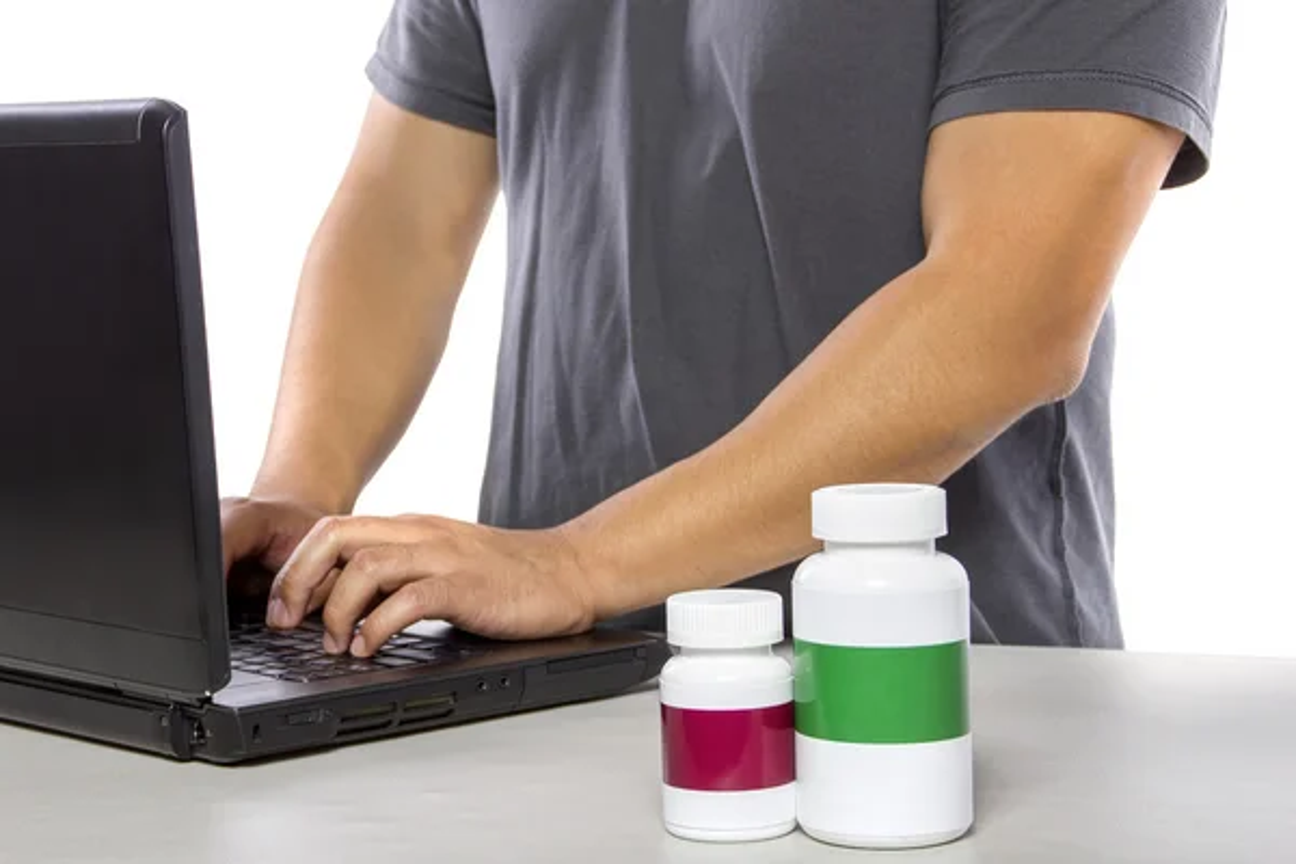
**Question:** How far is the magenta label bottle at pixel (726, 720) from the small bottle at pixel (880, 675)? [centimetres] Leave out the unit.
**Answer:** 6

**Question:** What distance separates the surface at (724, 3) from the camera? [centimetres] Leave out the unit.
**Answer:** 166

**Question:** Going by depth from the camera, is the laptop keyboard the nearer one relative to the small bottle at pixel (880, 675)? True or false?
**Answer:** false

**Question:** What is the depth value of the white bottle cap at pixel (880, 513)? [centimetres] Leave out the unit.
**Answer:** 117

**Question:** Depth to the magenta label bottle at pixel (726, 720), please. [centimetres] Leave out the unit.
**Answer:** 120

